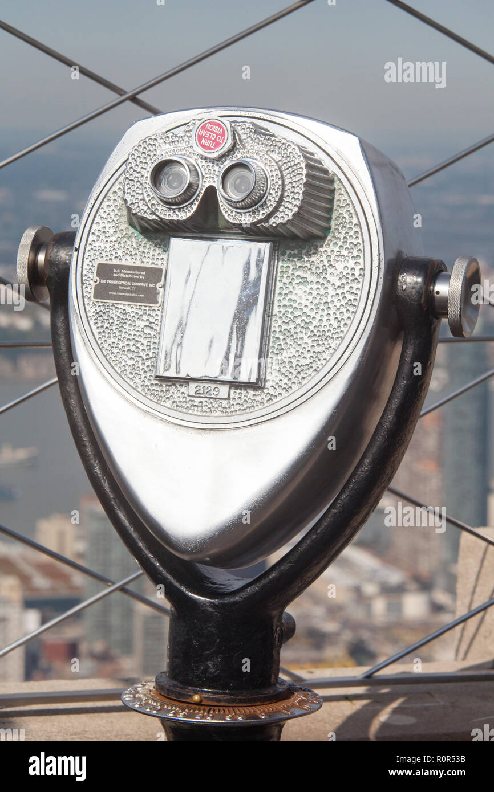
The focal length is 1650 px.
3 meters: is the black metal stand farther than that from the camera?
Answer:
Nope.
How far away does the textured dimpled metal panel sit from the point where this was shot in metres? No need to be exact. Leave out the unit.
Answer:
2.1
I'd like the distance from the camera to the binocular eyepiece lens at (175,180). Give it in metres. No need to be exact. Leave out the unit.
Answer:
2.2
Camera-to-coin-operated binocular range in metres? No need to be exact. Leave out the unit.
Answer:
2.1
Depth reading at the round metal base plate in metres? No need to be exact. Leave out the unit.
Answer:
2.1
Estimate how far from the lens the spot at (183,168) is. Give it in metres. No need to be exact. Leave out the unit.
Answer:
2.1
